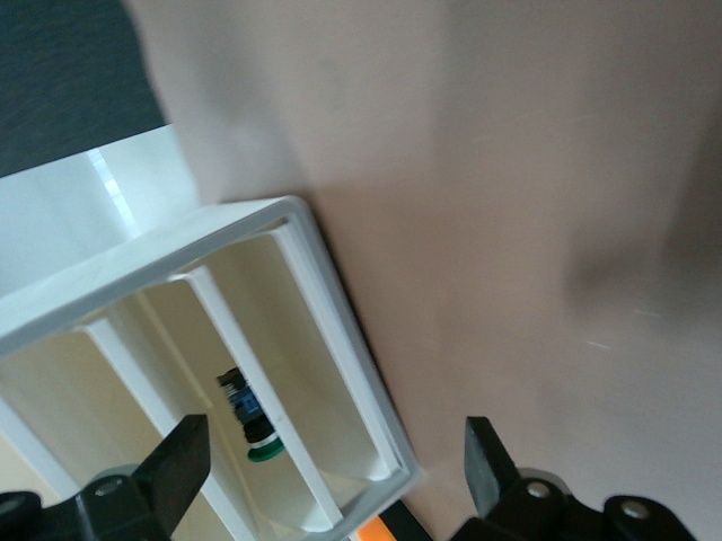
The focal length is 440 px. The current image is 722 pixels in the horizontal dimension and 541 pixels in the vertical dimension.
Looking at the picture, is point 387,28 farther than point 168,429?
No

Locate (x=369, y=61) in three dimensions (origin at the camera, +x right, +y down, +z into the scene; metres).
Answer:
(0.002, -0.094, 0.192)

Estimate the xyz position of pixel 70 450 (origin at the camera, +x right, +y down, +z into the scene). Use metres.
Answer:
(-0.198, 0.118, 0.291)

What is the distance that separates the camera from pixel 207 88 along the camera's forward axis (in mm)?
412

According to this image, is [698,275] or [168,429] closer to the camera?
[698,275]

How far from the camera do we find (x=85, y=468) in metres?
0.30

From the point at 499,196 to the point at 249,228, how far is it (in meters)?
0.19

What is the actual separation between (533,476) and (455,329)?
0.395 feet

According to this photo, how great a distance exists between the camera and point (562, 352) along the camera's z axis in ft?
0.57

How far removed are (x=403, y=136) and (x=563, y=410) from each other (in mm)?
140

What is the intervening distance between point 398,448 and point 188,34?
414mm

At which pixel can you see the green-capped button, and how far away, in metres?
[265,450], 0.362 metres

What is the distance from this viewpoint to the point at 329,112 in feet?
0.79

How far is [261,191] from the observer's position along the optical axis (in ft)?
1.36

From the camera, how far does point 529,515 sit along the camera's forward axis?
0.10 m

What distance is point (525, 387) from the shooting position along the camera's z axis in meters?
0.20

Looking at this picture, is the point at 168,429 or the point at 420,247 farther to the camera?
the point at 168,429

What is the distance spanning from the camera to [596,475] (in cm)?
18.9
